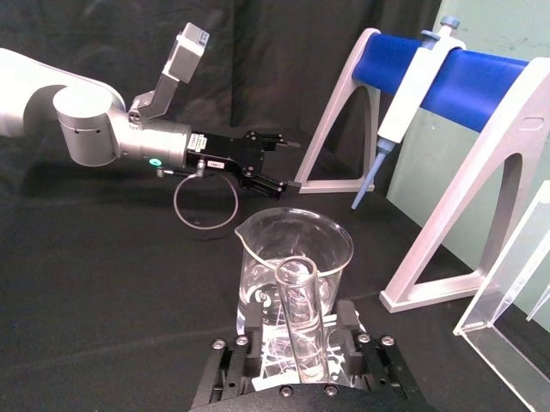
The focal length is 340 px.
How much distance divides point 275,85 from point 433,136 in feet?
1.38

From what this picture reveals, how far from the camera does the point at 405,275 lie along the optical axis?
371mm

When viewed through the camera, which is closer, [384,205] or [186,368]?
[186,368]

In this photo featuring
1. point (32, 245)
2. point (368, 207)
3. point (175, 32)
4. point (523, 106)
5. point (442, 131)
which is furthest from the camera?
point (442, 131)

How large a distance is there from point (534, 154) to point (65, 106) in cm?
48.3

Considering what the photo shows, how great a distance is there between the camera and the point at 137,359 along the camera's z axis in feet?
0.97

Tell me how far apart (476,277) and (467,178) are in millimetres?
186

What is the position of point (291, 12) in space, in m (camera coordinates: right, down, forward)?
(0.040, -0.439, 0.759)

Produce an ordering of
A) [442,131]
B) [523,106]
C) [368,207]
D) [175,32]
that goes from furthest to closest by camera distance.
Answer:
[442,131], [175,32], [368,207], [523,106]

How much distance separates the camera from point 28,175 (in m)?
0.53

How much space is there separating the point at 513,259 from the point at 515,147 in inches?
4.10

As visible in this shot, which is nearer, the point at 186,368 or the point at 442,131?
the point at 186,368

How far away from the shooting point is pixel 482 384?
318 millimetres

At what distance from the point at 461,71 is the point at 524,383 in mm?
313

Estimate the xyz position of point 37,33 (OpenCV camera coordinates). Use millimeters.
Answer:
(-459, -337, 650)

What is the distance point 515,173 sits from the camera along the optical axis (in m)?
0.34

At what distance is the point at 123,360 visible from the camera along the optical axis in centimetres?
29.4

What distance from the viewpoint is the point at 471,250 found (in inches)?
31.58

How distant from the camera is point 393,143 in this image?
1.305 feet

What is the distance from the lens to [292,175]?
0.66 m

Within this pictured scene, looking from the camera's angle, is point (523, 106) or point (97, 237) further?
point (97, 237)

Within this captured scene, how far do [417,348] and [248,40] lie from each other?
0.71 m

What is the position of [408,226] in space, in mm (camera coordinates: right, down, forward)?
(223, 32, 561)
